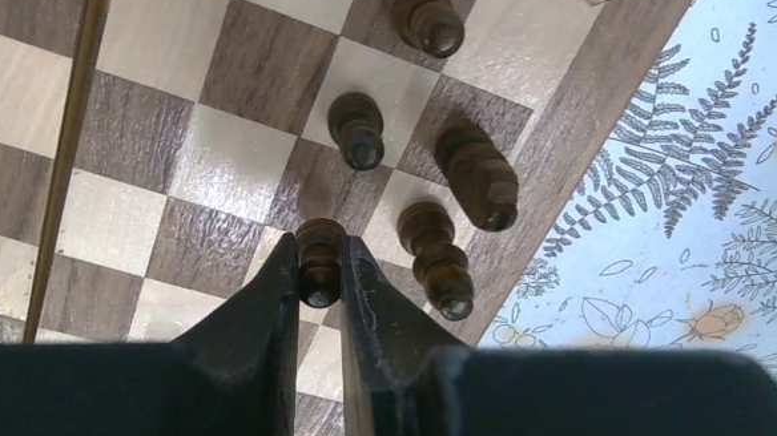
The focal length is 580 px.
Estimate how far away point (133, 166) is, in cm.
16.5
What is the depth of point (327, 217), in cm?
17.5
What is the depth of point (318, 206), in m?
0.174
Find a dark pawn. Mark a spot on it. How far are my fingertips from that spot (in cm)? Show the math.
Where the fingertips would meet: pixel (322, 250), depth ≈ 14.9 cm
Dark pawn: pixel (439, 269), depth ≈ 14.8 cm
Ahead = object depth − fingertip depth = 14.8 − 14.9 = -0.1 cm
Right of the fingertips ≈ 3.0 cm
Down from the fingertips ≈ 0.5 cm
Straight-line distance = √(ahead² + right² + down²) = √((-0.1)² + 3.0² + 0.5²) = 3.0 cm
